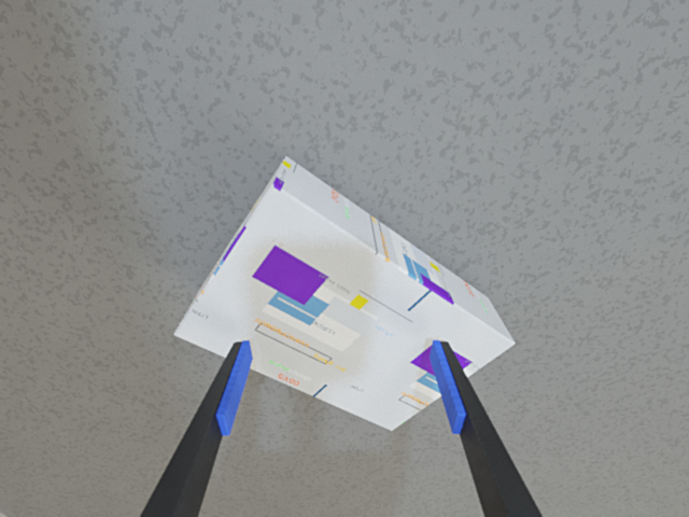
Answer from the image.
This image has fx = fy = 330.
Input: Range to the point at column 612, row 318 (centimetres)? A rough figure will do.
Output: 17
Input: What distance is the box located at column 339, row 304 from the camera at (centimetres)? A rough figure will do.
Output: 12
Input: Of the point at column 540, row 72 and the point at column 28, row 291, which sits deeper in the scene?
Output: point at column 28, row 291
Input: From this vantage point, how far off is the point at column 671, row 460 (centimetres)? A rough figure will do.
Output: 24
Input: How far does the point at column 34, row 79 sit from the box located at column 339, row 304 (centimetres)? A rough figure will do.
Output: 12
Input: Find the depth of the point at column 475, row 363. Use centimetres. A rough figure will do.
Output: 14
